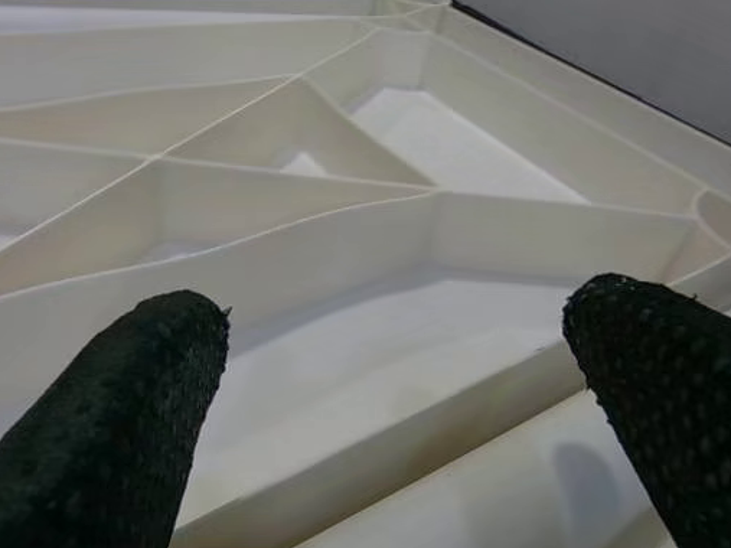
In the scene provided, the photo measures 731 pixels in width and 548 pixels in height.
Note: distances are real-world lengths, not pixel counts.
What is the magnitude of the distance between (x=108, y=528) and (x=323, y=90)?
24.9cm

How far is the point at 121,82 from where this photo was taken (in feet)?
0.832

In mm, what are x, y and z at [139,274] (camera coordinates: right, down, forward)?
(-59, 0, 155)

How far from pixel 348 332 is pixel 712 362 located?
0.122 meters

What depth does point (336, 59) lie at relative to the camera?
29.5 centimetres

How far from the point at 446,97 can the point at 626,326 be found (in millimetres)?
268

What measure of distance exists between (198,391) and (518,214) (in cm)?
14.7

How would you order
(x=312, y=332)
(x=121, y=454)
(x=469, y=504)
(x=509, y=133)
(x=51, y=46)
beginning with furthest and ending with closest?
(x=509, y=133), (x=51, y=46), (x=312, y=332), (x=469, y=504), (x=121, y=454)

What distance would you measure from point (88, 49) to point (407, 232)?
6.40 inches

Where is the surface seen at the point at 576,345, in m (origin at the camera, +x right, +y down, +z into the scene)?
(0.036, 0.012, 0.102)

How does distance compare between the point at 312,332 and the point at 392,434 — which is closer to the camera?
the point at 392,434

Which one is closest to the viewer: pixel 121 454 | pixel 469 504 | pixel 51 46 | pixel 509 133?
pixel 121 454

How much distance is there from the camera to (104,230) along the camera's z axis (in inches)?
7.15

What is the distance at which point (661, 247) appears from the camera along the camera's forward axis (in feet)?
0.723

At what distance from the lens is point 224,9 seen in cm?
29.0

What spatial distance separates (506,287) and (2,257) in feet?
0.511

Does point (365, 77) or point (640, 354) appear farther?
point (365, 77)

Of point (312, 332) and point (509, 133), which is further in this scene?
point (509, 133)

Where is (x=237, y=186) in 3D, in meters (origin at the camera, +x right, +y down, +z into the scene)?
(-0.043, -0.029, 0.200)

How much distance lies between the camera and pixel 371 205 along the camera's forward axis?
18.9 centimetres

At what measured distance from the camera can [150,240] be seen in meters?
0.196

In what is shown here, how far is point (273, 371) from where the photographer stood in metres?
0.165

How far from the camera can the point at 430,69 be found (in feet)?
1.115
